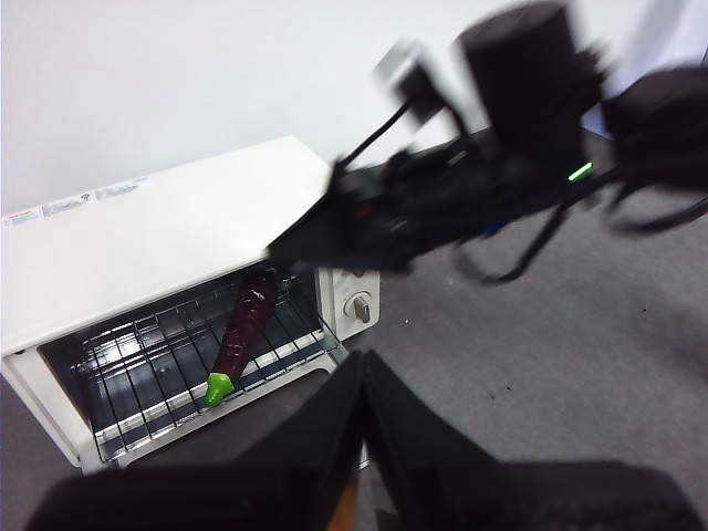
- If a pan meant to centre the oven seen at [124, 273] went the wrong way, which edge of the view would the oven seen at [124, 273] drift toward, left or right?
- left
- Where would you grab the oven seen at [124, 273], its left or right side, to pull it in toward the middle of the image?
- right
